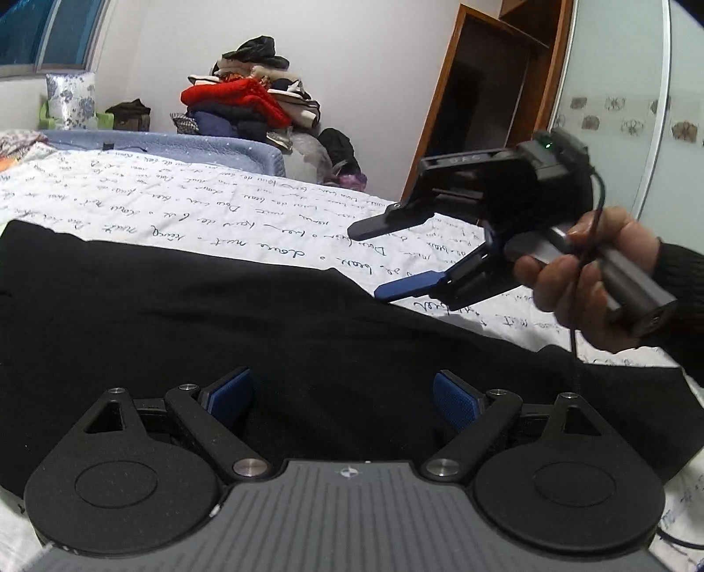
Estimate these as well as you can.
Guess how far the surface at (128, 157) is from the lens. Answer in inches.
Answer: 22.5 in
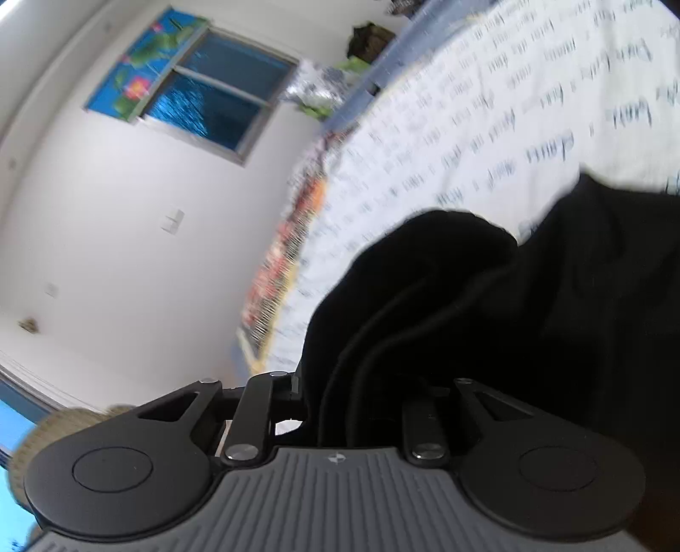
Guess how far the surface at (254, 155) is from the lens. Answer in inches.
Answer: 84.3 in
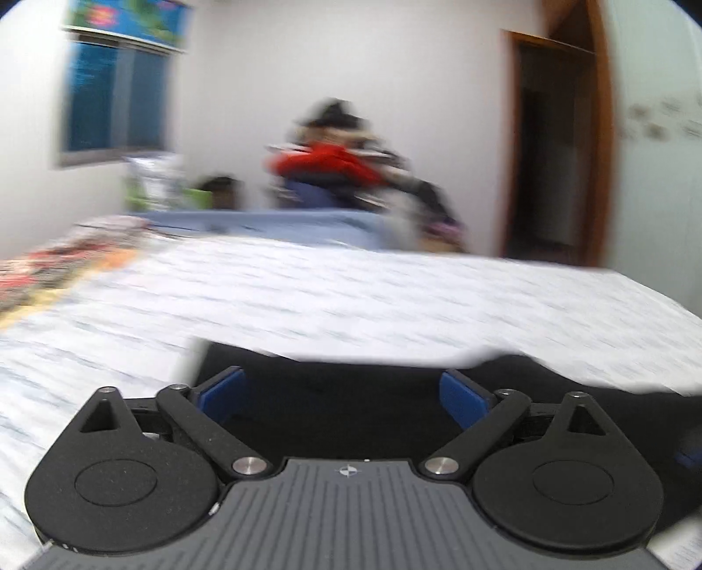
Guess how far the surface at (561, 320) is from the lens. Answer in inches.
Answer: 17.3 in
